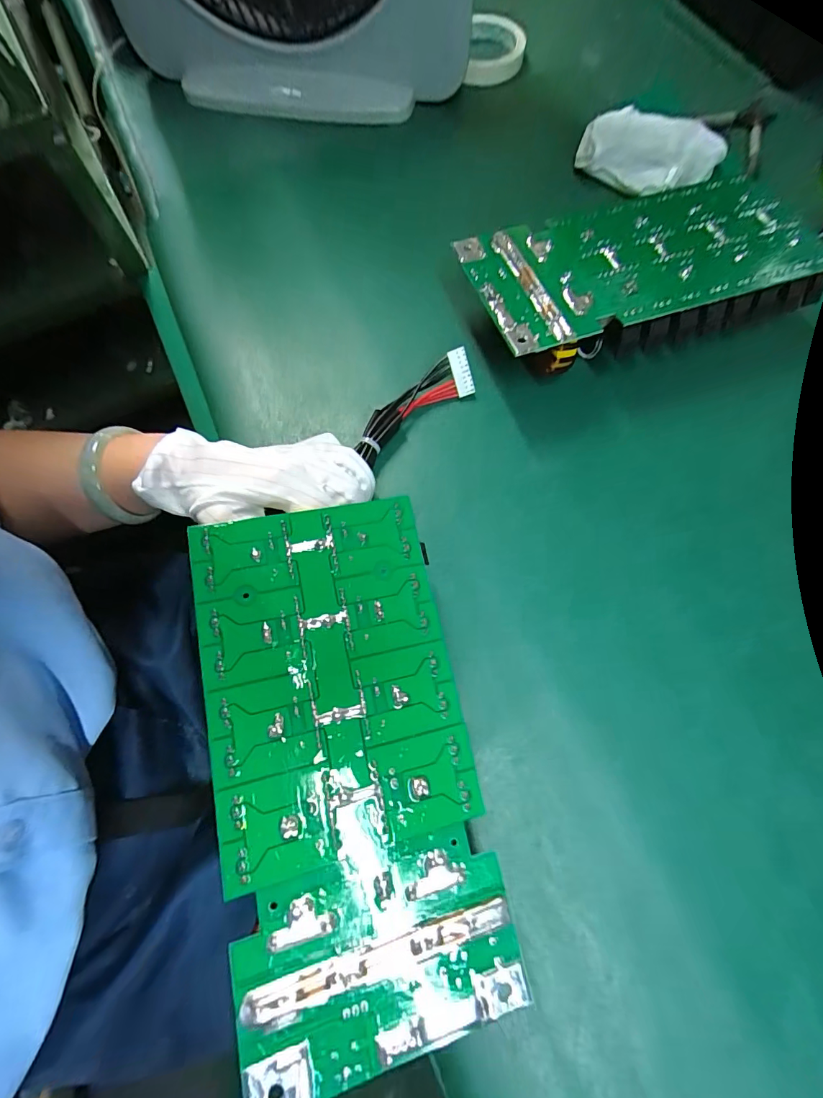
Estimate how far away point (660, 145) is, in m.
0.414
